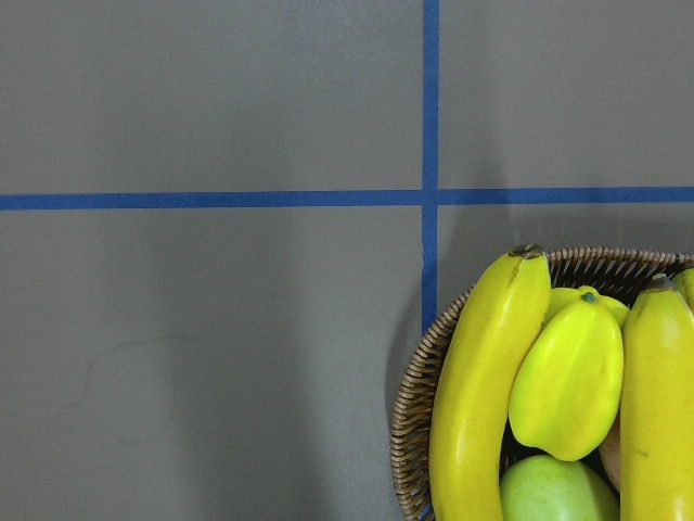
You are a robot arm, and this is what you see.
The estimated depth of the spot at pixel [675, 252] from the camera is 12.8 in.
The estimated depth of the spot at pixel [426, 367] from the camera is 11.7 in.
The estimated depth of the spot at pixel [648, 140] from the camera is 12.6 in.
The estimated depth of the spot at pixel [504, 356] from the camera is 10.2 in.
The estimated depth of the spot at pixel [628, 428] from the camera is 9.5 in.
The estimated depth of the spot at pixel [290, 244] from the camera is 12.9 in.
